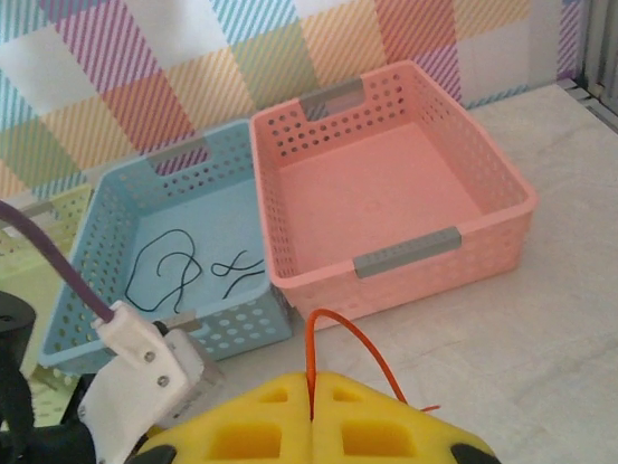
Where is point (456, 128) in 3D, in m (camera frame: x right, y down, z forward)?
(0.149, -0.105, 0.443)

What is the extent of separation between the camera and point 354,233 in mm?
463

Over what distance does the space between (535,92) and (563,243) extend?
25.5 centimetres

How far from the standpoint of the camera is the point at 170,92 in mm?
545

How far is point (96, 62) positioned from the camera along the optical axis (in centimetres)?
51.3

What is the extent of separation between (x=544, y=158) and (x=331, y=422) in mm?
475

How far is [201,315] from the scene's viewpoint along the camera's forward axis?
1.102 ft

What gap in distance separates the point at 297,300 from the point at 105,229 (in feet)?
0.959

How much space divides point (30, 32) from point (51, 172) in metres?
0.190

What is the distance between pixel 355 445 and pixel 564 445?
27.7 centimetres

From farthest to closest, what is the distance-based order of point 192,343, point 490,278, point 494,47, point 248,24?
point 494,47
point 248,24
point 490,278
point 192,343

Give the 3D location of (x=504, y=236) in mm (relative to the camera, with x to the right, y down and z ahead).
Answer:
(149, 3, 336)

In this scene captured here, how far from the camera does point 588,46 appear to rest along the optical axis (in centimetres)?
54.4

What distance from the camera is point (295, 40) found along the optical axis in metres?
0.519

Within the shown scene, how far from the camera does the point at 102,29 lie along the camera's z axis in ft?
1.607

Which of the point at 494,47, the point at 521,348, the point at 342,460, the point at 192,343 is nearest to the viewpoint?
the point at 342,460

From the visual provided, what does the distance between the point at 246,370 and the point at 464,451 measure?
34.8cm

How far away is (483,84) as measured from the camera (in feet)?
1.899

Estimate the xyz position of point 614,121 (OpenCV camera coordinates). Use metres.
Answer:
(0.349, -0.126, 0.501)

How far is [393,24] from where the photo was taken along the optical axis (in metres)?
0.518

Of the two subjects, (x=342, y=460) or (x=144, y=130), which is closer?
(x=342, y=460)

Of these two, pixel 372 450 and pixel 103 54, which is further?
pixel 103 54

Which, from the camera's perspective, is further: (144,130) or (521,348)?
(144,130)
